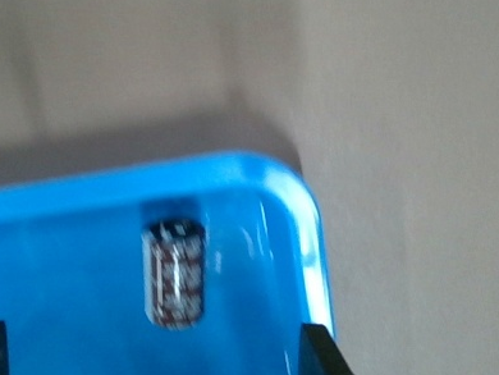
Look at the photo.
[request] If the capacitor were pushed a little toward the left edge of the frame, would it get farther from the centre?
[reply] Yes.
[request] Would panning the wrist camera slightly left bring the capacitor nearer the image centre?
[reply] Yes.
